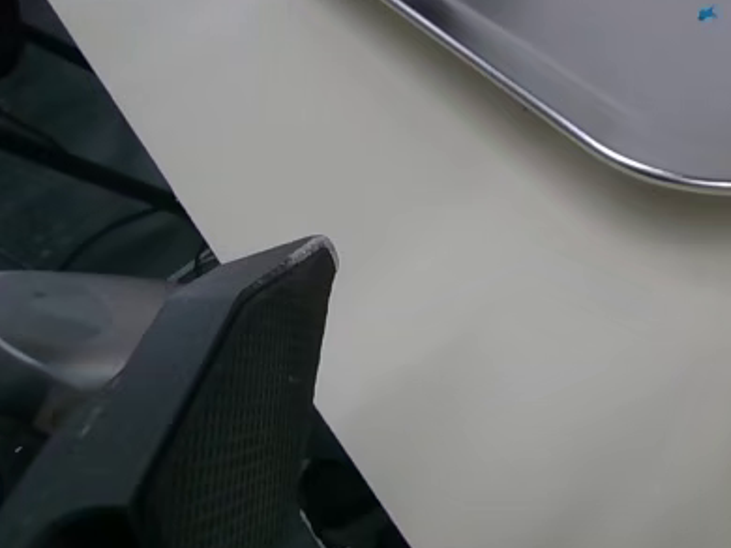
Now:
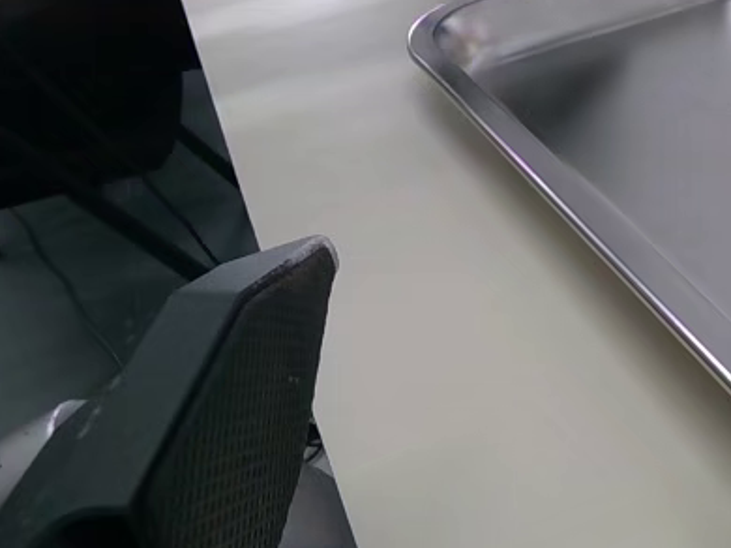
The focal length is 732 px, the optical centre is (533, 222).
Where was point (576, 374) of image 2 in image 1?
[399, 120]
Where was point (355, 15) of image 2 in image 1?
out of view
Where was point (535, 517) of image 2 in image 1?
[375, 231]
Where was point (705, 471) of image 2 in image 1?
[508, 167]
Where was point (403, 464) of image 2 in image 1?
[262, 219]
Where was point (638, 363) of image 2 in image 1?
[450, 100]
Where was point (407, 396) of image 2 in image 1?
[257, 169]
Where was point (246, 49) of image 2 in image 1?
out of view
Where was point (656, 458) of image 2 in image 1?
[470, 167]
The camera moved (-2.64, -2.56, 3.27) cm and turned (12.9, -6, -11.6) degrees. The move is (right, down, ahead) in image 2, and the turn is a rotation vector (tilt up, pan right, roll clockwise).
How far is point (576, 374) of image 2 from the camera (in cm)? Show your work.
In image 1: (399, 120)
Lens distortion: small
With the camera's turn undone = (399, 120) rotated by (-12.9, 6, 11.6) degrees = (484, 268)
Shift in y = 268 - 374 = -106 px
Pixels from centre = 268 - 222 = 46 px
Depth = (focal length * move down - pixels from centre * move ahead) / shift = (732 * (-2.56) - 46 * 3.27) / (-106) = (-1873.92 - 150.42) / (-106) = -2024.34 / (-106) = 19.1 cm
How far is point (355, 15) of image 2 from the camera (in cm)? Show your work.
In image 1: out of view, so can't triangulate
Depth ≈ 38.8 cm
